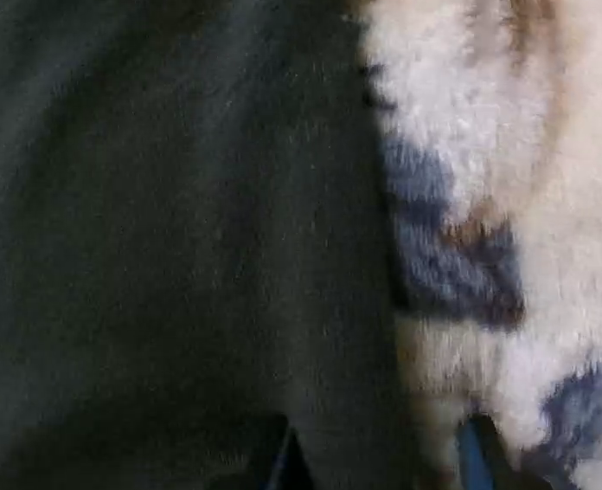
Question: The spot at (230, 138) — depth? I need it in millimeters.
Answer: approximately 103 mm

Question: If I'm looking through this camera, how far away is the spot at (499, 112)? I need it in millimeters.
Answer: approximately 84 mm

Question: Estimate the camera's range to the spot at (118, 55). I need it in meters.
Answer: approximately 0.114 m

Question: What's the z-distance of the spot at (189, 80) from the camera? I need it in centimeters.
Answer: approximately 10.7 cm

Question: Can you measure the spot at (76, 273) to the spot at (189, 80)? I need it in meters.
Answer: approximately 0.054 m

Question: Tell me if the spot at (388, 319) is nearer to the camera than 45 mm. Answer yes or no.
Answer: no

